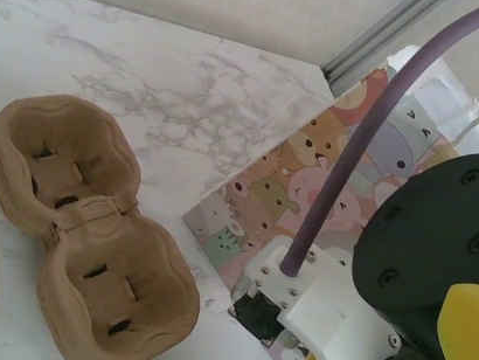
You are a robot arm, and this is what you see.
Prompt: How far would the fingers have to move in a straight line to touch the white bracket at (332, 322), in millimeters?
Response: 123 mm.

